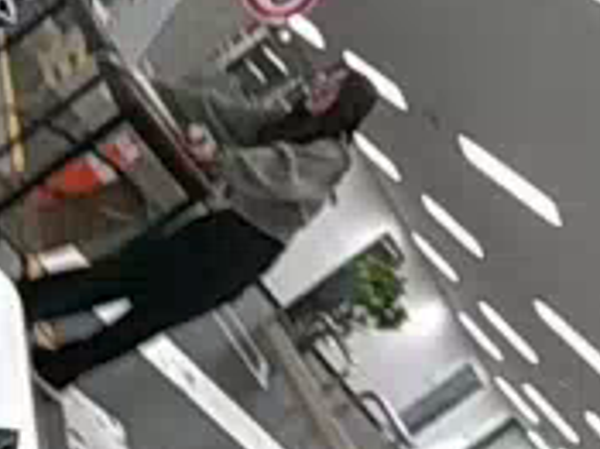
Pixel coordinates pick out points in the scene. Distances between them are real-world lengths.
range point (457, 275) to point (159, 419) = 4.59 meters
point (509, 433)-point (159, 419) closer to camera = point (159, 419)
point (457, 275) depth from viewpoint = 7.54 meters
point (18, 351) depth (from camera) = 0.79 meters
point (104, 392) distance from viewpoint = 3.19 meters
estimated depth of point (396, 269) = 7.48 meters
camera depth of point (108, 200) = 2.32 meters
